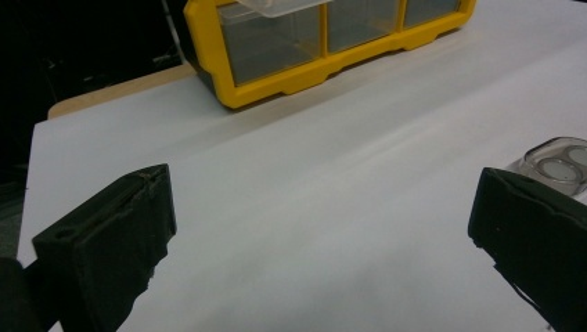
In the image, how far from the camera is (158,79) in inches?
16.41

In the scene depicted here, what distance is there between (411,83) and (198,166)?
253mm

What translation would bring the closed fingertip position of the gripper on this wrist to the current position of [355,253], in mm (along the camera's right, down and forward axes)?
(30, 51, 82)

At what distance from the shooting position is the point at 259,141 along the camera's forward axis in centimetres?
28.7

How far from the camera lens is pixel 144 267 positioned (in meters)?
0.075

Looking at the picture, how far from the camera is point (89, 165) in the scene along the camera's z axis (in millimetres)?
281

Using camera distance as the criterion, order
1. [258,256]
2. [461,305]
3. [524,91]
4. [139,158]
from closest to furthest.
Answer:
1. [461,305]
2. [258,256]
3. [139,158]
4. [524,91]

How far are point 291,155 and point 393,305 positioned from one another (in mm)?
145

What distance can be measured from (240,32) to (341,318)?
0.253 meters

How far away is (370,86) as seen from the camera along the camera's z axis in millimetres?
346

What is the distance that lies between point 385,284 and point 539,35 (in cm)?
45.1

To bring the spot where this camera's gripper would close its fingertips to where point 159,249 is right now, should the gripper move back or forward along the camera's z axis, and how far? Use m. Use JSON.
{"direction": "back", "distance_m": 0.031}

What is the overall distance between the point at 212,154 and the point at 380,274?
177 millimetres

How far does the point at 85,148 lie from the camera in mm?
301

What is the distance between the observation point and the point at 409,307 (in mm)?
168

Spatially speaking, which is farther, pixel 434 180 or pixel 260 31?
pixel 260 31

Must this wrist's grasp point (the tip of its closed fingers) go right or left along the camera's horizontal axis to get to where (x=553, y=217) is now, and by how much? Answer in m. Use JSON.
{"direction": "right", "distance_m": 0.045}

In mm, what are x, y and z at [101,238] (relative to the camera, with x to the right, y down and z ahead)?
(-38, 15, 60)

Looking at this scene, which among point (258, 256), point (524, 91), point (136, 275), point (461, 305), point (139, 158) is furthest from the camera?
point (524, 91)

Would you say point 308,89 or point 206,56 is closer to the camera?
point 206,56

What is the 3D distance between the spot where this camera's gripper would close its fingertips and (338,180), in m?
0.133

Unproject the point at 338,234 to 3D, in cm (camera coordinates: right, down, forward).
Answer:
(3.2, 4.7, 20.6)

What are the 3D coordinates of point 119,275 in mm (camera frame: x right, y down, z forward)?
(-38, 24, 65)

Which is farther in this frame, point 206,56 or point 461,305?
point 206,56

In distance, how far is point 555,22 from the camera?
43.9 cm

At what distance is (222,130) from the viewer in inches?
11.96

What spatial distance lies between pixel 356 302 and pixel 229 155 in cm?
16.6
